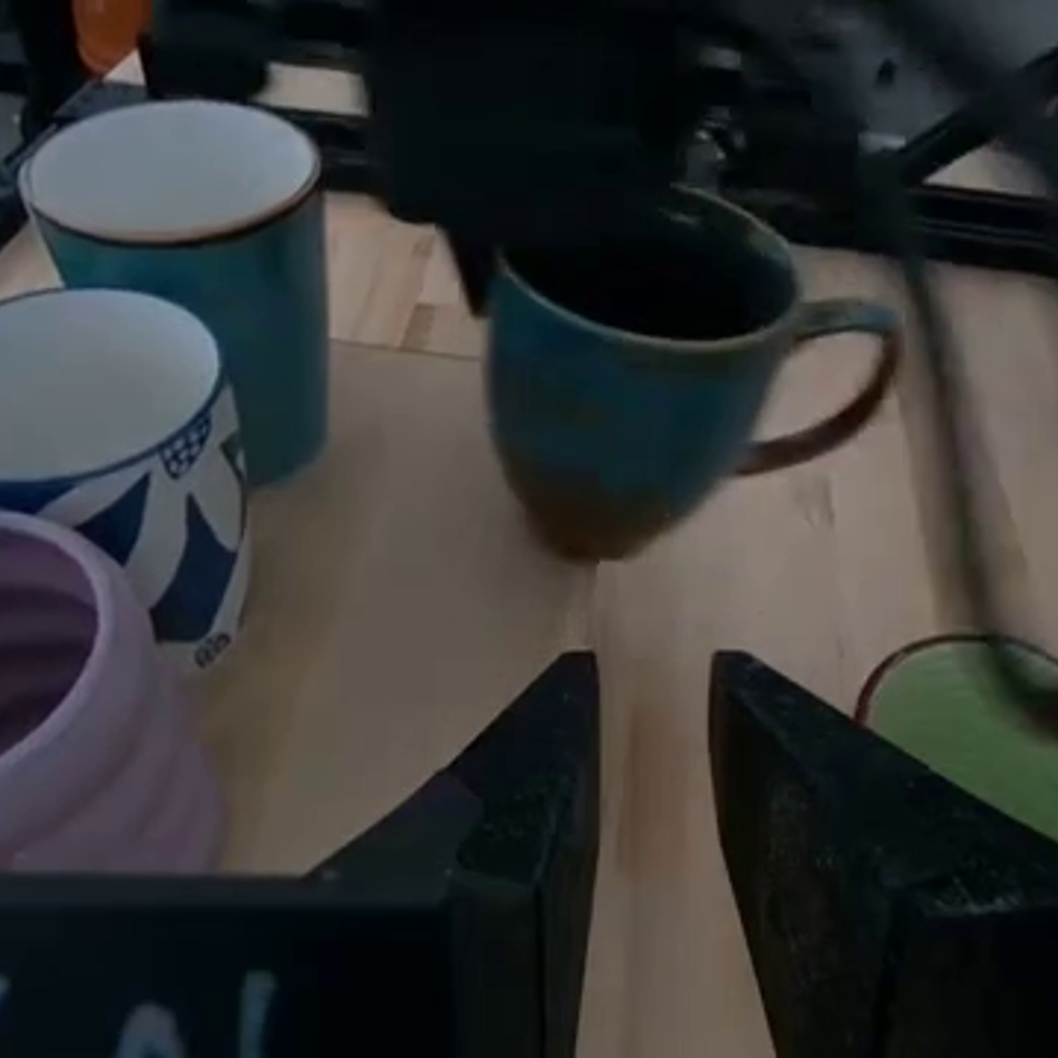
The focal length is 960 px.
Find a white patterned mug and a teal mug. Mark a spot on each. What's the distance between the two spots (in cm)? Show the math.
White patterned mug: pixel (51, 415), depth ≈ 24.2 cm
Teal mug: pixel (618, 339), depth ≈ 26.7 cm
Gap across the image ≈ 14.8 cm
Depth gap = 26.7 - 24.2 = 2.5 cm
Distance = √(gap across the image² + depth gap²) = √(14.8² + 2.5²) = 15.0 cm
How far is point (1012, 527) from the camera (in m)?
0.47
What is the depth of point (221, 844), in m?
0.28
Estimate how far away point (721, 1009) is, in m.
0.30
